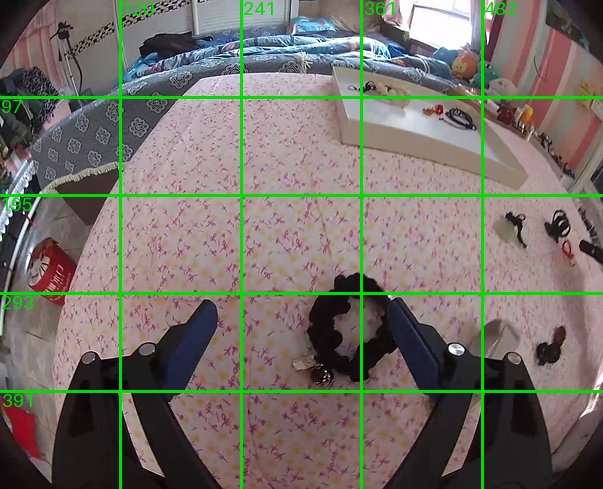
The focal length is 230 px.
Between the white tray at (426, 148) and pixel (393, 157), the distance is 2 inches.
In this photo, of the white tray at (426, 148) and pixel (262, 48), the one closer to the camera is the white tray at (426, 148).
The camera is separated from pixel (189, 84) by 21 inches.
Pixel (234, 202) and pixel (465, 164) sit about 12 inches from each other.
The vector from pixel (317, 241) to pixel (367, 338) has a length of 3 inches.
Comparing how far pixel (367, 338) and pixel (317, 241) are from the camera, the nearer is pixel (367, 338).
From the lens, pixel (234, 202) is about 8 inches away.
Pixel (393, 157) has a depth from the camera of 10 inches.
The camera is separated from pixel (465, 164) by 10 inches.
